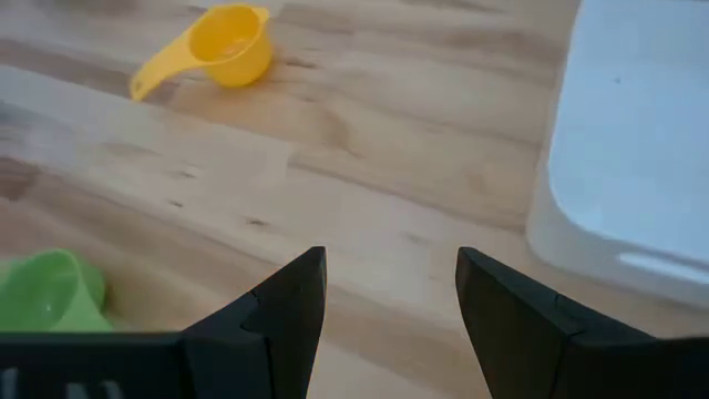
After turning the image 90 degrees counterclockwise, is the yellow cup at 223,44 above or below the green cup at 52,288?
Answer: above
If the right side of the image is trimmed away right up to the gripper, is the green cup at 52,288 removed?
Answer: no
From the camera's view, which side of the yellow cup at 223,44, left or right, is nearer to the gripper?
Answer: right
